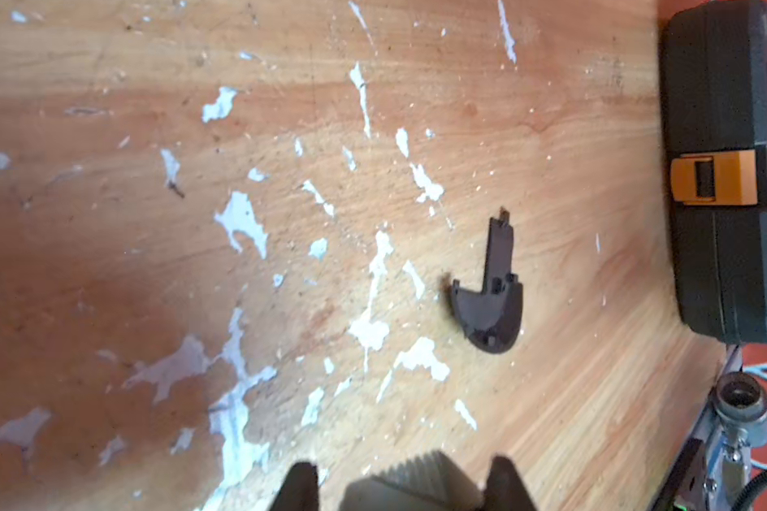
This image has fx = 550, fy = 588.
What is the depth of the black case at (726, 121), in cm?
38.6
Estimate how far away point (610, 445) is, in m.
0.332
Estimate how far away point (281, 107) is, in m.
0.158
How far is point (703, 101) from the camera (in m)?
0.406
